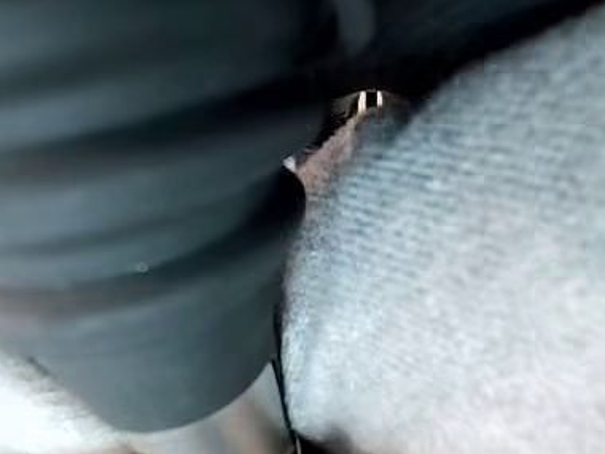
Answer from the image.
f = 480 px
the depth at the spot at column 588, row 104? Give it in cm.
Answer:
5.8 cm
So how far away from us is the spot at column 581, row 453 in this picture? Give it in cm.
Answer:
5.4 cm
I'd like the distance from the camera to the spot at column 538, row 434. Give it in cm.
Answer:
5.8 cm
